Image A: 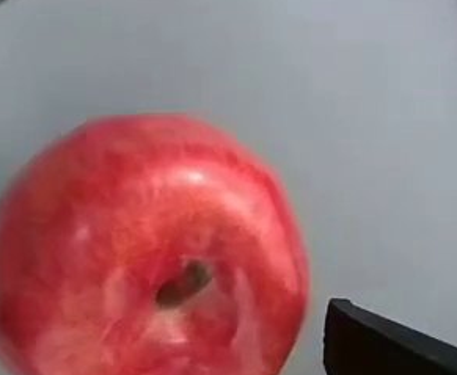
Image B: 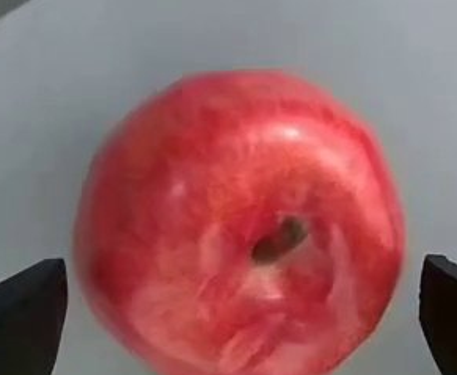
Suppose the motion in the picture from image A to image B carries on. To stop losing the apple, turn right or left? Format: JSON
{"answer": "right"}
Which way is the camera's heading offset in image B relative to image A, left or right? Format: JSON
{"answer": "left"}
